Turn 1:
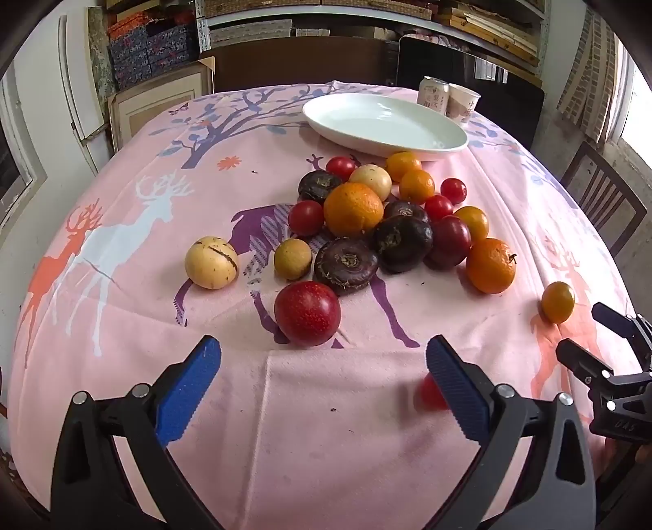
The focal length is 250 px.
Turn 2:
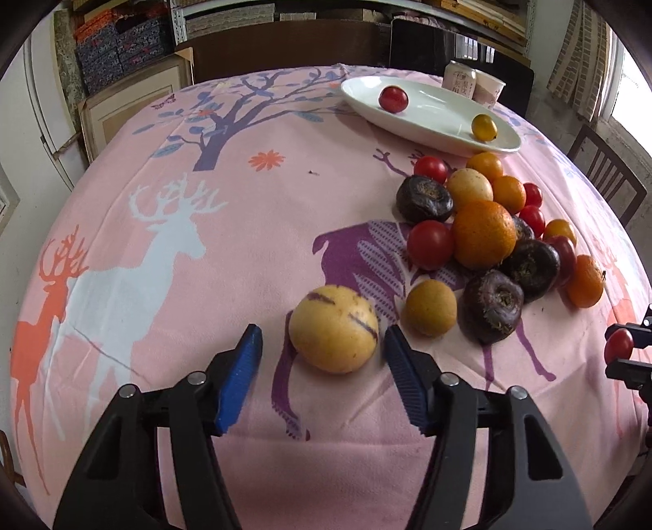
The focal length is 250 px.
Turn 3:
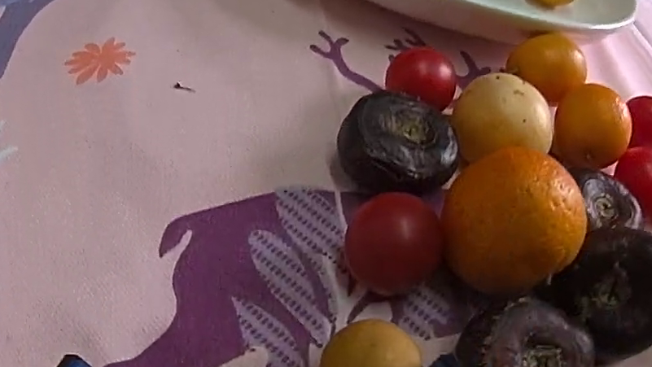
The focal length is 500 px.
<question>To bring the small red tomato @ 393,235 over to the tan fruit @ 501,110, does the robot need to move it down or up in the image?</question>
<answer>up</answer>
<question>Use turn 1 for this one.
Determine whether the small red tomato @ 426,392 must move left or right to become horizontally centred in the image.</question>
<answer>left</answer>
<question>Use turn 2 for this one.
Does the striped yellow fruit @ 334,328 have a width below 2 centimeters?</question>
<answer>no</answer>
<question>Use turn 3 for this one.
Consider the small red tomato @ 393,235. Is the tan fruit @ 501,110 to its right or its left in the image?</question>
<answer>right</answer>
